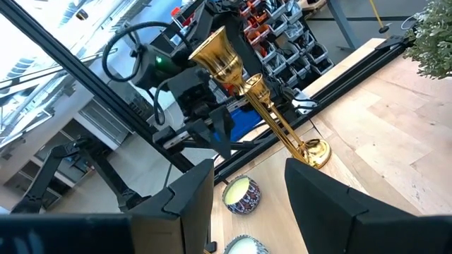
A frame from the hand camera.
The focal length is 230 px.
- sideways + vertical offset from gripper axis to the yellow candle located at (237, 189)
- right by 0.7cm, down by 17.2cm
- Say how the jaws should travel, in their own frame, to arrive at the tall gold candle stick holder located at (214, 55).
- left by 1.9cm, up by 4.8cm, forward by 6.3cm
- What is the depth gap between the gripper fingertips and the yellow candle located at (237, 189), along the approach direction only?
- 22.1cm
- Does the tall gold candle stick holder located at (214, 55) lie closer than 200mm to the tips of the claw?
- yes
